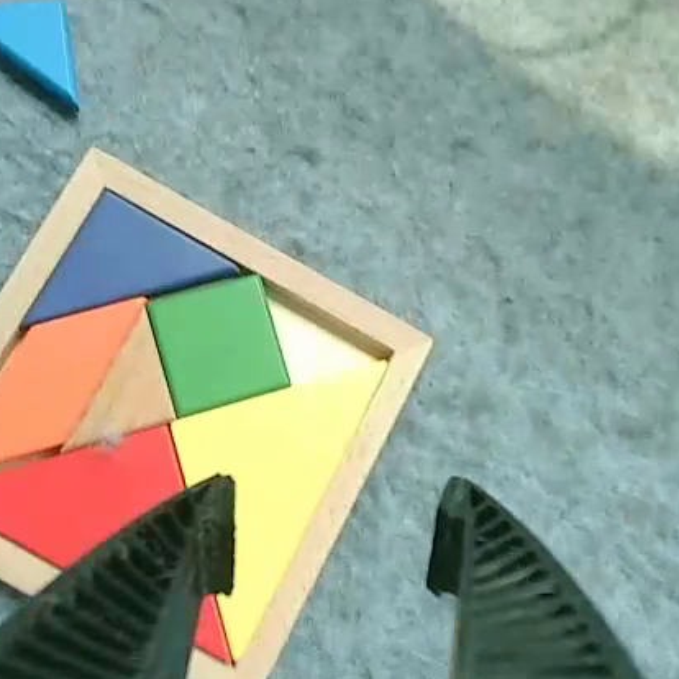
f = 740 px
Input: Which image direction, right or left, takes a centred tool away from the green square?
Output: Right.
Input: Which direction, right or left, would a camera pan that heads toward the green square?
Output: Left.
